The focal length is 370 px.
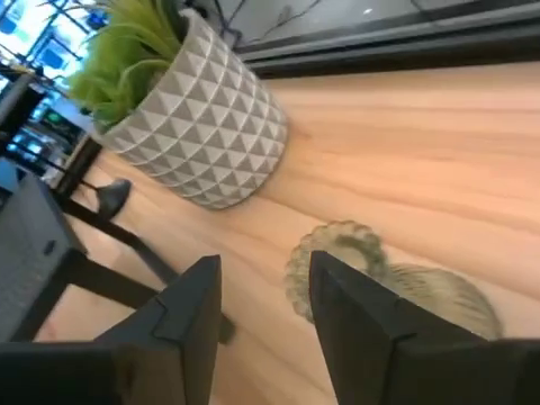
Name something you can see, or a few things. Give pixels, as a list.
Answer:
- cup [356, 261]

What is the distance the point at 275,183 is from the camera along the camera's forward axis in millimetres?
316

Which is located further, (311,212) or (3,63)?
(3,63)

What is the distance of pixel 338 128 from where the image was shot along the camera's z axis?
30.4cm

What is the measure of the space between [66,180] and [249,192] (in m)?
0.513

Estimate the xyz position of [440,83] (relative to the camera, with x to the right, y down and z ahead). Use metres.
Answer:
(0.118, -0.083, 0.266)

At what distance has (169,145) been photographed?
267 mm

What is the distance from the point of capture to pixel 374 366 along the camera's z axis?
0.070 meters

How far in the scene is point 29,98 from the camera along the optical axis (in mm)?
1008

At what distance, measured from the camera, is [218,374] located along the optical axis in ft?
0.832

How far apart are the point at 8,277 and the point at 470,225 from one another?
27.9 cm

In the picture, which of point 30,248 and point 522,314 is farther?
point 30,248

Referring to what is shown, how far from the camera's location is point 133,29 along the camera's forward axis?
0.246m

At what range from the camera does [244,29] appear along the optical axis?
8.926ft

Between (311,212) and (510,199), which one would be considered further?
(311,212)

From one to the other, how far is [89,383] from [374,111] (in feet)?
0.942

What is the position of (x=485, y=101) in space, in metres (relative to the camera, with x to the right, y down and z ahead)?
(0.133, -0.063, 0.240)

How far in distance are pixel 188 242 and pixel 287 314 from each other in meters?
0.147
